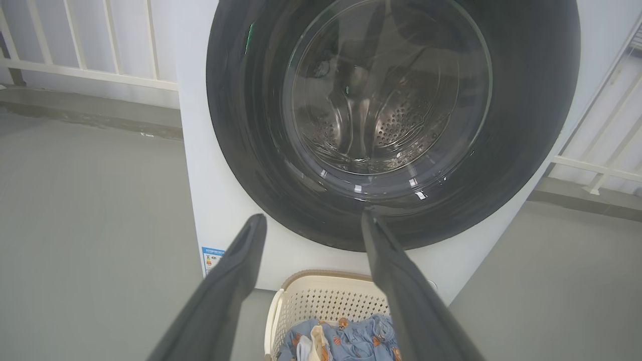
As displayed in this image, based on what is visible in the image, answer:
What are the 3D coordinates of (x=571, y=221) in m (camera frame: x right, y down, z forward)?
(1.135, 0.211, 1.073)

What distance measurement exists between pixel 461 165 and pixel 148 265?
71.2cm

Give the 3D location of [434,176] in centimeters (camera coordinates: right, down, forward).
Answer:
(19.1, 0.4, 41.1)

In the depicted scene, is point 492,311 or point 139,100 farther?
point 139,100

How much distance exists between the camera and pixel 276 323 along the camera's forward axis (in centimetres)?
41.0

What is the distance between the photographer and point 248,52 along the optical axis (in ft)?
0.995

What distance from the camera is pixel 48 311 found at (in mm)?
469

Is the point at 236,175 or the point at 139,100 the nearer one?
the point at 236,175

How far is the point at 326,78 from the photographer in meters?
0.369

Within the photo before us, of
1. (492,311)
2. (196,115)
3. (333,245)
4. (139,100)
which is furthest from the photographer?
(139,100)

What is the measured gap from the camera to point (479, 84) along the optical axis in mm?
331

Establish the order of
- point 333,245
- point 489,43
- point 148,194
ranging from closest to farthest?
1. point 489,43
2. point 333,245
3. point 148,194

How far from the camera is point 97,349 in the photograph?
434 mm

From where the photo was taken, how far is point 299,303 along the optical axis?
51.1 centimetres

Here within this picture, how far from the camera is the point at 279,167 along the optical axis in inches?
15.36

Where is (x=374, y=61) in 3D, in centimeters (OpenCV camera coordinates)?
(7.9, -16.2, 35.4)

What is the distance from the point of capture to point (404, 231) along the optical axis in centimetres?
42.3

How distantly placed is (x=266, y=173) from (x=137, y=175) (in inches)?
30.17

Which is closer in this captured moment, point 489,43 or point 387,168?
point 489,43

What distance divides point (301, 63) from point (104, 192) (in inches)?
32.94

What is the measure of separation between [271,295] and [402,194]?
15.23 inches

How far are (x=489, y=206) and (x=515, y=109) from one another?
0.152 m

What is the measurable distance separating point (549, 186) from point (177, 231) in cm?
168.3
